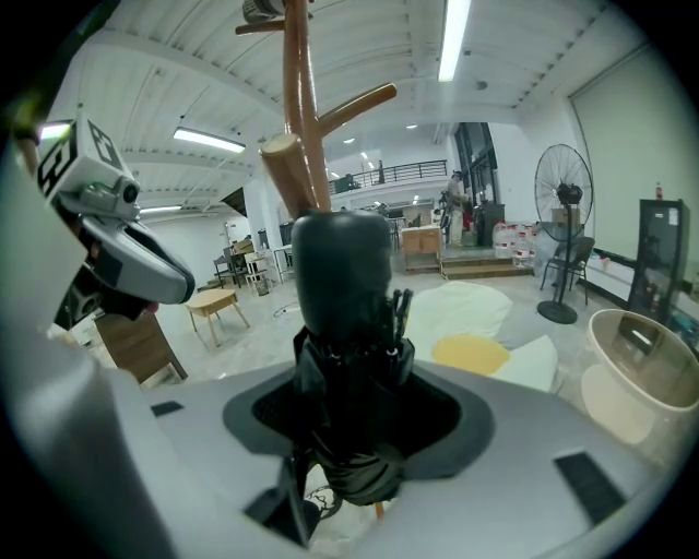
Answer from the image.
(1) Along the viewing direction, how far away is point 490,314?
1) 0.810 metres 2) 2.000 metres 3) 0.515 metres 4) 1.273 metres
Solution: 1
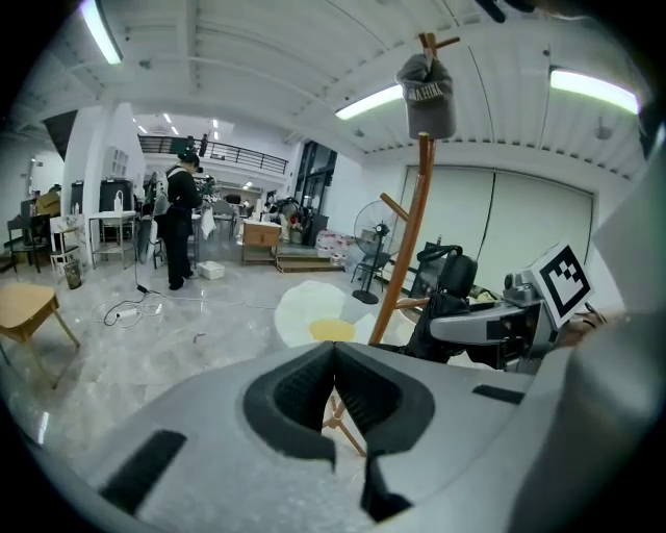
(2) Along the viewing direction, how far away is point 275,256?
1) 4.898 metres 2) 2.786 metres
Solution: 2
